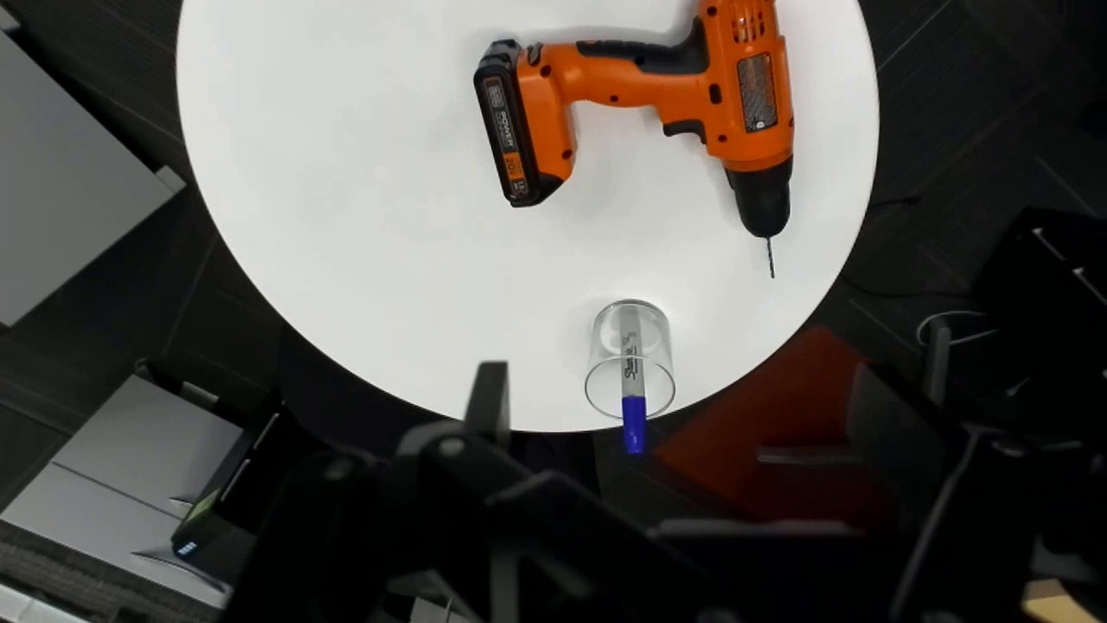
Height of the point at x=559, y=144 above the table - 7.1 centimetres
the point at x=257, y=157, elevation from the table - 0.0 centimetres
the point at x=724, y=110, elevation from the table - 5.1 centimetres
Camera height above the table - 51.5 centimetres
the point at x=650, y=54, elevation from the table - 4.4 centimetres
